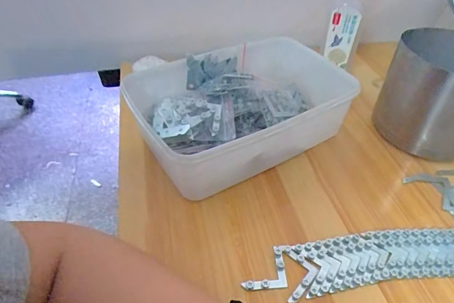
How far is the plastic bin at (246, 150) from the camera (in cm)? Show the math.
Edges: (157, 161), (351, 73)
Real size ≈ 27.8 cm
Apparent size = √((351 − 157)² + (161 − 73)²) = 213 px
Focal length ≈ 330 px
Distance = focal length × real size / apparent size = 330 × 27.8 / 213 = 43.1 cm
